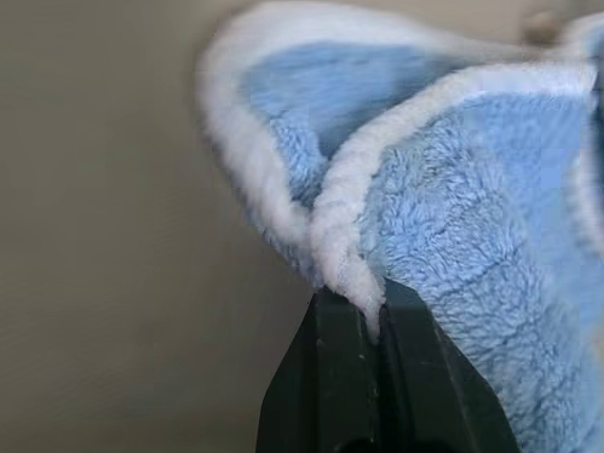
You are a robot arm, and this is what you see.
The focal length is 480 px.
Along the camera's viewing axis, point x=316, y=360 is 6.7 centimeters out.
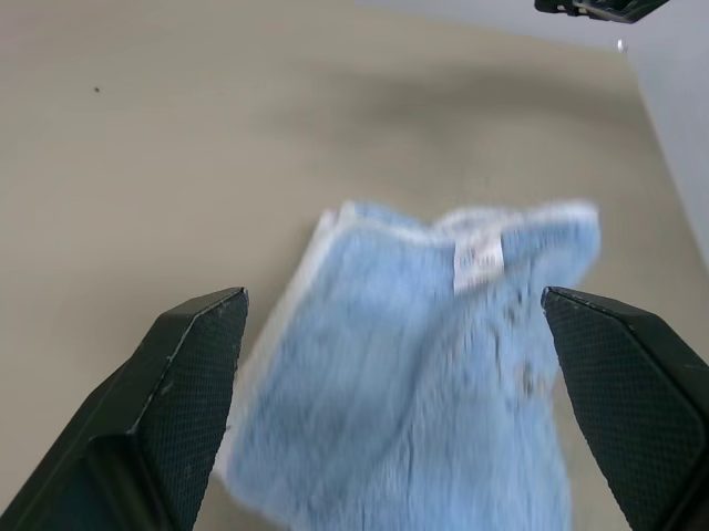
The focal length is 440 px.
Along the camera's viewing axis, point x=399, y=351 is 18.4 centimeters out.
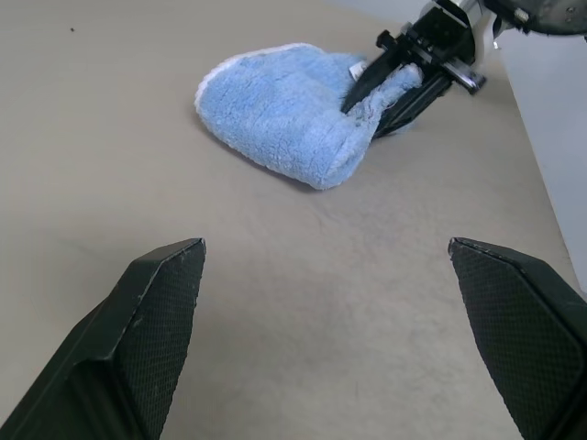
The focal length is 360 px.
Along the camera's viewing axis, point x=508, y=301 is 7.5 centimeters out.
